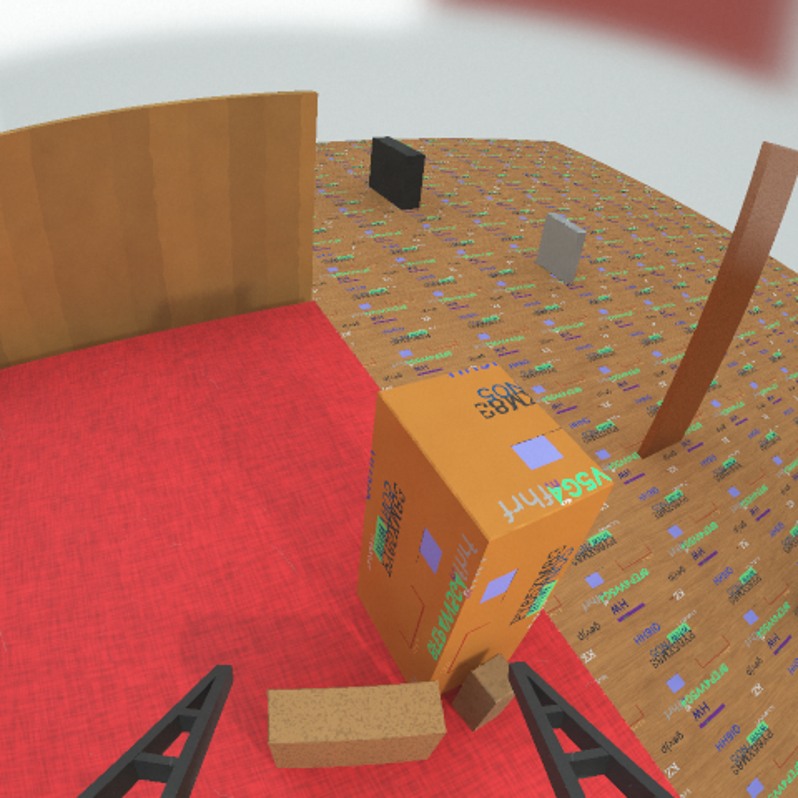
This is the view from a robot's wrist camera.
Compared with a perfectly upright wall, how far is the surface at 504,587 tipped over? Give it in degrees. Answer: 0
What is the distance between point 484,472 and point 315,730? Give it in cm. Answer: 15
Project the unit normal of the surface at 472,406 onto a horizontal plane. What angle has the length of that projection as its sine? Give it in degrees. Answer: 0
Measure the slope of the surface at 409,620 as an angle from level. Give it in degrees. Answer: 90
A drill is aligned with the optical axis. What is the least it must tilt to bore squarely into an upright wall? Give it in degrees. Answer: 39
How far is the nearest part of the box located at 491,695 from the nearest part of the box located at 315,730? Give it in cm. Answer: 2
